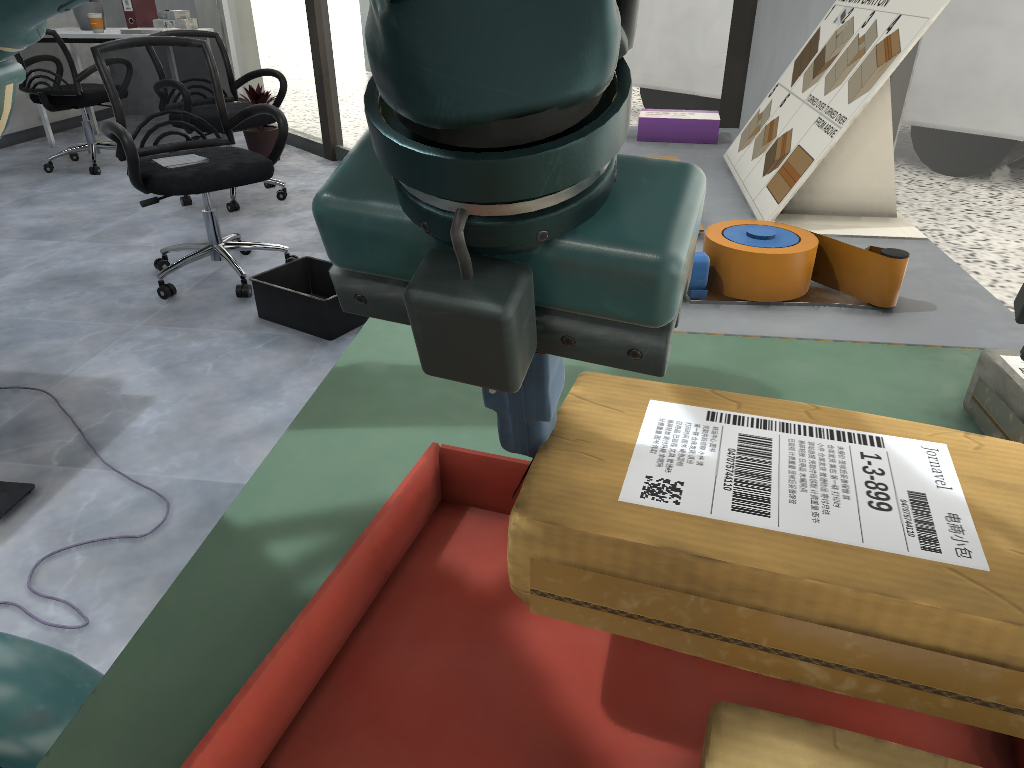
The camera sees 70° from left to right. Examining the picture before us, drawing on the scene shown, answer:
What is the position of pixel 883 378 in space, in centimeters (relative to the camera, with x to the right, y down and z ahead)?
(29.5, -0.4, 57.8)

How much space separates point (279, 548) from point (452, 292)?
268 millimetres

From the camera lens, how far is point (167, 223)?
11.655 feet

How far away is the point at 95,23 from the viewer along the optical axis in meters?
4.661

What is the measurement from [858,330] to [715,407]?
15.95 inches

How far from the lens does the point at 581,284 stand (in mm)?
201

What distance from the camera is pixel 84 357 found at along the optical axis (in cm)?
231.1

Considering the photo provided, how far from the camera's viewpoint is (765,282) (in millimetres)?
688

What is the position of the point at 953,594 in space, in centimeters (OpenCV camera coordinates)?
(13.6, 6.5, 22.4)

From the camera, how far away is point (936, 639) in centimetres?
22.7

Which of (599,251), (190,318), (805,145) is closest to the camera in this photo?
(599,251)

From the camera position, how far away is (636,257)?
7.48 inches

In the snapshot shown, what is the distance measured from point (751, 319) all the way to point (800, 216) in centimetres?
35.4

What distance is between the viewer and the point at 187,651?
34.6 cm

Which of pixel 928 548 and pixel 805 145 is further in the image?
pixel 805 145

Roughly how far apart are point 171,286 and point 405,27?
2.867m

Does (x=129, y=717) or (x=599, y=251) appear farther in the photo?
(x=129, y=717)

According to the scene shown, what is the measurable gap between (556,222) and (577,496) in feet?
0.379

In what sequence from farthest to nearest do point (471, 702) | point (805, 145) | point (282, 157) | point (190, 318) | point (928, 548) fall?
point (282, 157)
point (190, 318)
point (805, 145)
point (471, 702)
point (928, 548)

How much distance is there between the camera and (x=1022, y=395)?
1.525 ft

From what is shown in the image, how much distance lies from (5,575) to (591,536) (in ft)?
5.402

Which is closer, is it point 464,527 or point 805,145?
point 464,527

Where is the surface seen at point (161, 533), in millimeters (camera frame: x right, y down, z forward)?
(-764, 326, 1583)
